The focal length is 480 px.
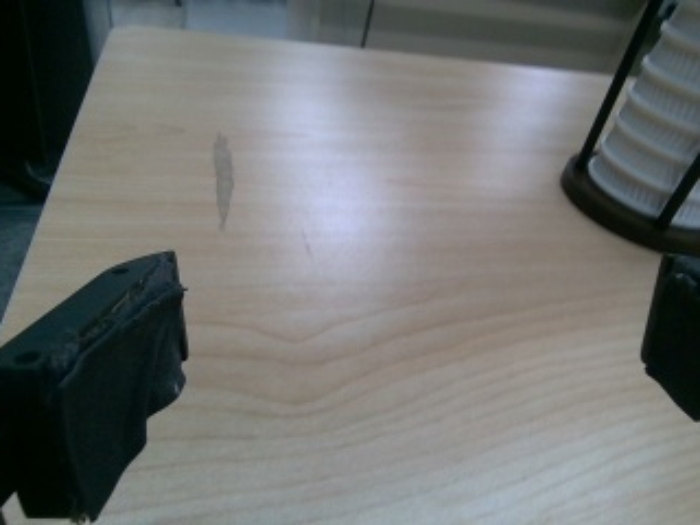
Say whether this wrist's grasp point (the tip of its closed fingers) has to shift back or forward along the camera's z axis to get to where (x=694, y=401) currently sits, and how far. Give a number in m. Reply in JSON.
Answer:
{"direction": "back", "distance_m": 0.034}

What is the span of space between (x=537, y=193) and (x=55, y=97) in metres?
1.242

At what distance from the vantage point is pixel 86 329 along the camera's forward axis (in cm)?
6.4

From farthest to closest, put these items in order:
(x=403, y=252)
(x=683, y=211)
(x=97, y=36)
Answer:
1. (x=97, y=36)
2. (x=683, y=211)
3. (x=403, y=252)

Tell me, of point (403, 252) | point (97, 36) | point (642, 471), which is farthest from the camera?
point (97, 36)

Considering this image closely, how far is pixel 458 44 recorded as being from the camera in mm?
1583

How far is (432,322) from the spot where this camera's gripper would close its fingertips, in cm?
7.6

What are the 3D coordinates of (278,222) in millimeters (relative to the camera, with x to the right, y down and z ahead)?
(-32, -19, 218)

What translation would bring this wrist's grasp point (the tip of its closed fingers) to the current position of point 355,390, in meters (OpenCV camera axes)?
(-0.012, 0.035, 0.042)

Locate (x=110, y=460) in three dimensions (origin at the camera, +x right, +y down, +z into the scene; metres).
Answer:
(-0.034, 0.028, 0.067)

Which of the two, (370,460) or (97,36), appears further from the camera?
(97,36)

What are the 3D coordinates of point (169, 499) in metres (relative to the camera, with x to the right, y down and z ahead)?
(-0.045, 0.060, 0.120)

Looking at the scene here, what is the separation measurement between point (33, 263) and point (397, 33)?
1.553m

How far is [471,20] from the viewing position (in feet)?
5.059

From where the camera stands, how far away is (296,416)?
0.471 feet

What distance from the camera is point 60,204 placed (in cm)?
20.3

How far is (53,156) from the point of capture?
120.1cm

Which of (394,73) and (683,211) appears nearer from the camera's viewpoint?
(683,211)

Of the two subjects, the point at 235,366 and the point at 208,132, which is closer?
the point at 235,366

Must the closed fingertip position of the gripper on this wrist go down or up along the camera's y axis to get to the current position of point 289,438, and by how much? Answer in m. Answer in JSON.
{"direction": "down", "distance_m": 0.045}

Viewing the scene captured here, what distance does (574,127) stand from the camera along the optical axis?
0.390 meters

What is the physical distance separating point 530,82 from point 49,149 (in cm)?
117.0

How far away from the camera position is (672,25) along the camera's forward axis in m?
0.232

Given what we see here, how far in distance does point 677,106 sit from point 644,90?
22 millimetres

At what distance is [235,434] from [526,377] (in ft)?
0.336

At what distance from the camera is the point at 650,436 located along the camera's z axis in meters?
0.158

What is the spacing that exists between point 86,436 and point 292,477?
7.8 cm
